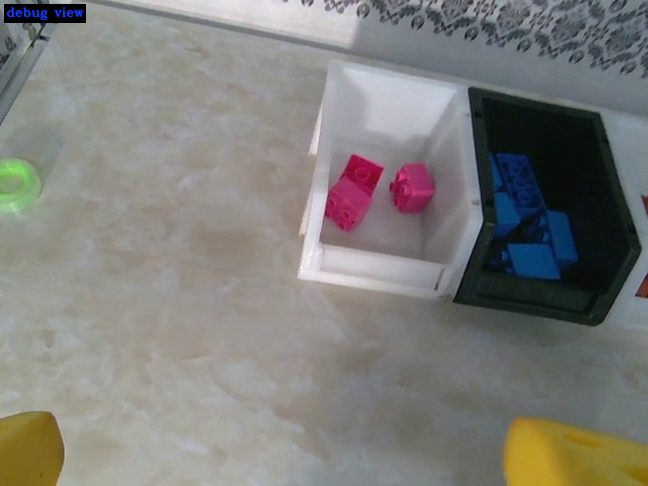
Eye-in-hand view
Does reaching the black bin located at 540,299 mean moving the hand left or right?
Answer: Right.
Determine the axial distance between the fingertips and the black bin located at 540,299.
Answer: ~230 millimeters.
